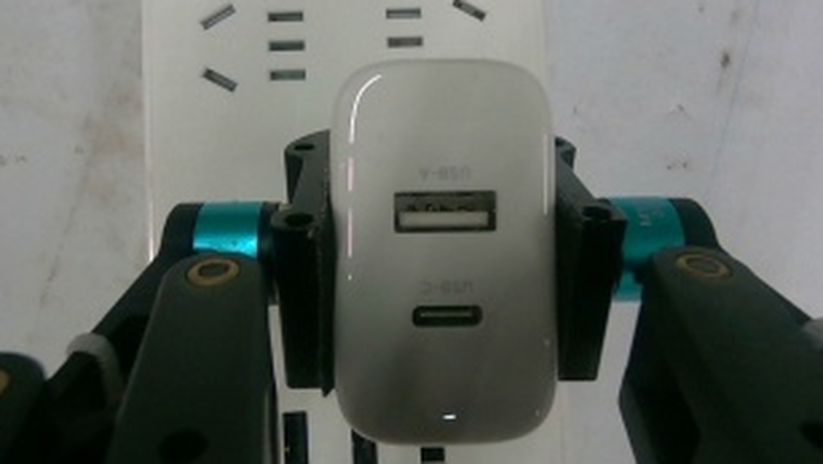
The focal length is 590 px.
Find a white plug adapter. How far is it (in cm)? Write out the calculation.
Position in the image: (443, 186)
Edge pixels: (442, 63), (442, 441)
Size in the image = 441 - 63 = 378 px
Actual size ≈ 5.8 cm
Distance = focal length · actual size / size in the image = 590 · 5.8 / 378 = 9.1 cm
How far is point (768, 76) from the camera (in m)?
0.159
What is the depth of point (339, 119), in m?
0.090
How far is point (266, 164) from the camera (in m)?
0.122
